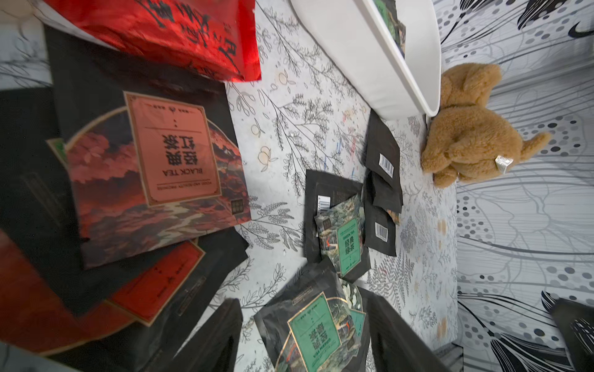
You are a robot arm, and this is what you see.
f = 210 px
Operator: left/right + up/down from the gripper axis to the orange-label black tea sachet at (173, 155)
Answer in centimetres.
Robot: left by 7 centimetres and up by 5 centimetres
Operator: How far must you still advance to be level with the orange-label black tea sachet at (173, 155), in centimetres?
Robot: around 4 centimetres
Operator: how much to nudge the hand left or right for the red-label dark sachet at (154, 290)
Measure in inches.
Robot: left by 3 inches
